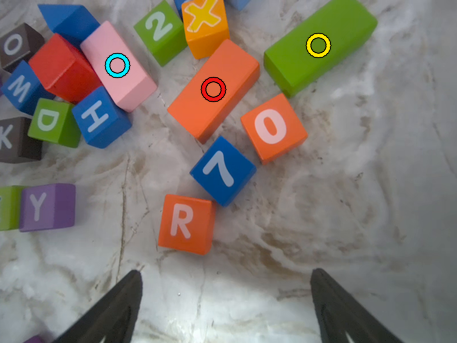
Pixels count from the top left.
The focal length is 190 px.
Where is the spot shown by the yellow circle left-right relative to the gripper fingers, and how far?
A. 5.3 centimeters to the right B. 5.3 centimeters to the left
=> A
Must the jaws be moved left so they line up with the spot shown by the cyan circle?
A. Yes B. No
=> A
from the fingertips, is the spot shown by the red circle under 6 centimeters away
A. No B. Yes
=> A
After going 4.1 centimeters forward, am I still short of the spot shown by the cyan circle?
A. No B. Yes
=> B
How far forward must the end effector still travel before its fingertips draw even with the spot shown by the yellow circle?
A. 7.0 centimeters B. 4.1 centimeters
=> A
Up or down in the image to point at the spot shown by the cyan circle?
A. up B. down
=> A
